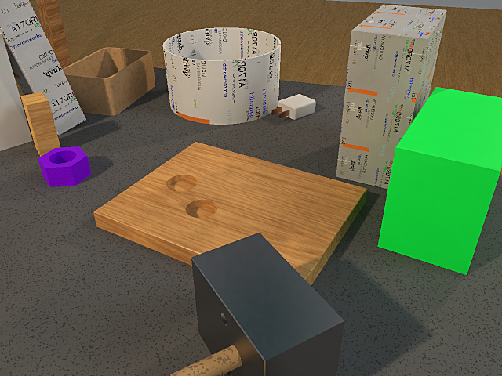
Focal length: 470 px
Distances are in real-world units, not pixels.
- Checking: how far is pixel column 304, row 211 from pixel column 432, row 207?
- 0.096 metres
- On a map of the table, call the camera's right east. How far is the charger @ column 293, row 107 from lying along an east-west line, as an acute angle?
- 39°
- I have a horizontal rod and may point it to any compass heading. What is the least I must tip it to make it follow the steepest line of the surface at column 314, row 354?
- 90°
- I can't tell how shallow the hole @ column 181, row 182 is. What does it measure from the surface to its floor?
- 0.007 metres
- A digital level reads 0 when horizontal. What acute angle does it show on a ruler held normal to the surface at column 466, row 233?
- 0°
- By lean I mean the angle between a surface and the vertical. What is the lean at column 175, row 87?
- 1°
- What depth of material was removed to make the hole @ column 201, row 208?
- 0.008 metres
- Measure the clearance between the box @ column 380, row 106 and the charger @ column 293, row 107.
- 0.074 metres
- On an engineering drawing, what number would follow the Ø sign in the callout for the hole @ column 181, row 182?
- 0.027 metres
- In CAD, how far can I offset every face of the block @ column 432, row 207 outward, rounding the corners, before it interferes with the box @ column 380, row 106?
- 0.007 metres
